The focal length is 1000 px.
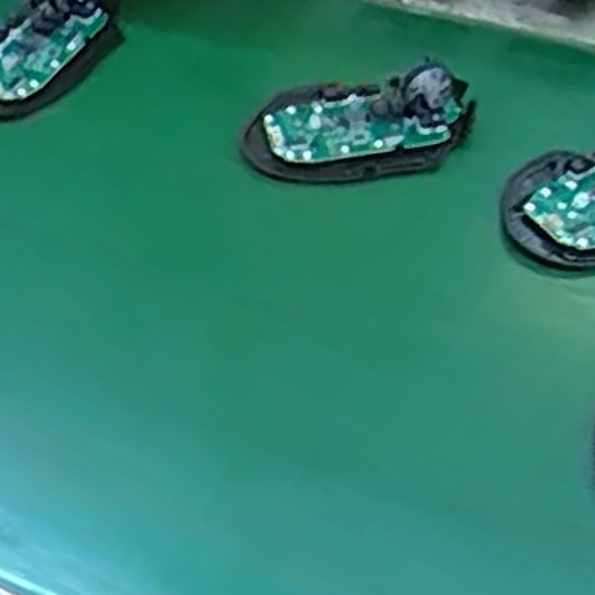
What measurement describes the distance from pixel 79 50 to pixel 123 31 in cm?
3.2

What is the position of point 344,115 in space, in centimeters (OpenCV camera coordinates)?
(2.4, -9.2, 50.9)

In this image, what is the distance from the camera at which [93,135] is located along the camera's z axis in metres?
0.528

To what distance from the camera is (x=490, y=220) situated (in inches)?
18.48

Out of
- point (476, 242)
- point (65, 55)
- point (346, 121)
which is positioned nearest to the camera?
point (476, 242)

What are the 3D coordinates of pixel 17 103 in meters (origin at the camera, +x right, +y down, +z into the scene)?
(-0.150, -0.104, 0.540)

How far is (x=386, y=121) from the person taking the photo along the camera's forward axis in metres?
0.505

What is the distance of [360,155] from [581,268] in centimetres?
12.3

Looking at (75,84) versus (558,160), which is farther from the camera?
(75,84)

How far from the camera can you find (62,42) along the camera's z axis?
1.873ft

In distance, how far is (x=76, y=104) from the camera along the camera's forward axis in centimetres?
54.5

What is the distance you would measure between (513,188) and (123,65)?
0.233 meters

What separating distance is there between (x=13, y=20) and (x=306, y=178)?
213mm

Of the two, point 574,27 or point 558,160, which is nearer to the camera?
point 558,160

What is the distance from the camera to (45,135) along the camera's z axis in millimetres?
527

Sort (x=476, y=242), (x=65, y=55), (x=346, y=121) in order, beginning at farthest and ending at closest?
(x=65, y=55)
(x=346, y=121)
(x=476, y=242)

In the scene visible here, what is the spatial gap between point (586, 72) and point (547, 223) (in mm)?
127

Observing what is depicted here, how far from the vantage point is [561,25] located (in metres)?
0.569

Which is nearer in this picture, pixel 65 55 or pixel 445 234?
pixel 445 234

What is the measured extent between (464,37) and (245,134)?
145mm

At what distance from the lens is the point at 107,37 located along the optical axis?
57.4cm

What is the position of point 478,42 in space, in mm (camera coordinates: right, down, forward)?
(100, -141, 560)

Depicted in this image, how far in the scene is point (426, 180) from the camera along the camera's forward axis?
19.46 inches
